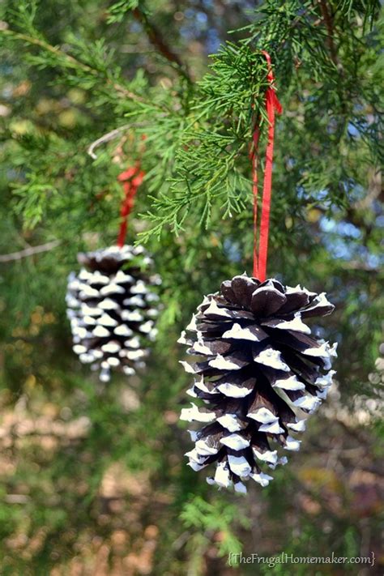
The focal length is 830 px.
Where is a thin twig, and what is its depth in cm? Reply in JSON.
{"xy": [110, 137], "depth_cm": 51.3}
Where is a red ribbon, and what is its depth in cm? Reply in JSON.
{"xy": [268, 178], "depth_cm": 38.5}
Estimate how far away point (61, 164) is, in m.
0.555
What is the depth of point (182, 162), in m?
0.400
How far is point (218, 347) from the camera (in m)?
0.382
